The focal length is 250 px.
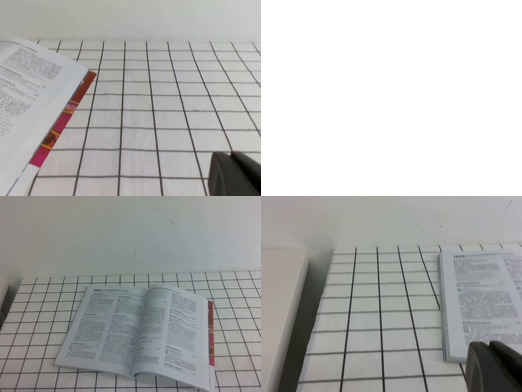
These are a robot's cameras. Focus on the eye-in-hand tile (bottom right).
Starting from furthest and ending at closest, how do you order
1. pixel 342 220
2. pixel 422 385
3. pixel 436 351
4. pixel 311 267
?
pixel 311 267, pixel 342 220, pixel 436 351, pixel 422 385

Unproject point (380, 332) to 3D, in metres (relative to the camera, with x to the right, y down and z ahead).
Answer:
(-0.014, 0.054, 0.377)

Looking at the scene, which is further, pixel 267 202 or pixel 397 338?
pixel 267 202

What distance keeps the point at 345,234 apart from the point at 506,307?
38.6 centimetres

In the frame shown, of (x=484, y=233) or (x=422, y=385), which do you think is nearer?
(x=422, y=385)

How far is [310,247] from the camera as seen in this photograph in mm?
604

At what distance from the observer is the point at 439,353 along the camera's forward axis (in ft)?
1.14

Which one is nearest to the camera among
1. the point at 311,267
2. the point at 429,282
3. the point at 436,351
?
the point at 436,351

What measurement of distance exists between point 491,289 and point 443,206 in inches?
8.94

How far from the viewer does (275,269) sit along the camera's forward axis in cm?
52.1

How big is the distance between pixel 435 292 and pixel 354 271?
17.7 centimetres

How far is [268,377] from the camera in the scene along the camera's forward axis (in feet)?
1.02

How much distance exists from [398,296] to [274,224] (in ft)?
1.11

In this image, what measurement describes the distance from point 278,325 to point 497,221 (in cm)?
53.8

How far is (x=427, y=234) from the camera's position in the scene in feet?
2.01

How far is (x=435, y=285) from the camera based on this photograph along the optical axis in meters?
0.49

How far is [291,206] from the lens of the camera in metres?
0.54

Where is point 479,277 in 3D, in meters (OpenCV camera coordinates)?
(0.182, -0.040, 0.505)

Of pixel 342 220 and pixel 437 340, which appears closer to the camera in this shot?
pixel 437 340

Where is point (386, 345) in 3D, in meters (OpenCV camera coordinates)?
(-0.006, 0.070, 0.356)

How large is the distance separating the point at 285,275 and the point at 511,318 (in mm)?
432

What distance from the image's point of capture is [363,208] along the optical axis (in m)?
0.56

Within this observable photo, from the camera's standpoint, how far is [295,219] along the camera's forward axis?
0.56 m
